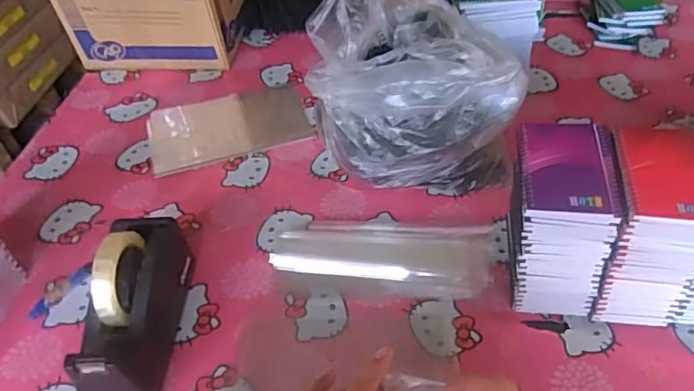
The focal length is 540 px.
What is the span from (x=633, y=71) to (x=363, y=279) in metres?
0.688

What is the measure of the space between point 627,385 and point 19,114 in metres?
2.627

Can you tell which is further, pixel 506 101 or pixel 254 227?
pixel 254 227

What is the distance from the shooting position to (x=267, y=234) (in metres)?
0.782

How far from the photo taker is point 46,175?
3.025 feet

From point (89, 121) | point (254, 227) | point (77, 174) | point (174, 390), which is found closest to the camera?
point (174, 390)

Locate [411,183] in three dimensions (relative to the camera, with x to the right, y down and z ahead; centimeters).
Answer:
(9.5, -1.8, 77.8)

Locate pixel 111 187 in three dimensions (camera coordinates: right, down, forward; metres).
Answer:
(-0.365, -0.013, 0.889)

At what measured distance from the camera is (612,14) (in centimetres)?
102.6

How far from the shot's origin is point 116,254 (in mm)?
618

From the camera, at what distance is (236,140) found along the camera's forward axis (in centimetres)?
121.7

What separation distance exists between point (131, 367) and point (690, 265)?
59.8 cm

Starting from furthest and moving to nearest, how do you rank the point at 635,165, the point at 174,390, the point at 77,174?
the point at 77,174 → the point at 174,390 → the point at 635,165

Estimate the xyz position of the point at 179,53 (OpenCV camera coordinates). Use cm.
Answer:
(-32.3, -27.8, 109.0)

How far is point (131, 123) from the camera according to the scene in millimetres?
1000

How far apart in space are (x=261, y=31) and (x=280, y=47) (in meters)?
0.070

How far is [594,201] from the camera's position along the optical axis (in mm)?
489

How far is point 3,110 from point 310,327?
7.442 feet

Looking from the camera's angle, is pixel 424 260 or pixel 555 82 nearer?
pixel 424 260

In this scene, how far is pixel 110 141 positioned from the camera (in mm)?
970

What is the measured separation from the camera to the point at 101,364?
0.577m

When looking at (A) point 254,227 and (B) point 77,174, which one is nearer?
(A) point 254,227

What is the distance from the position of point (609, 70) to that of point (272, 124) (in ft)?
2.619
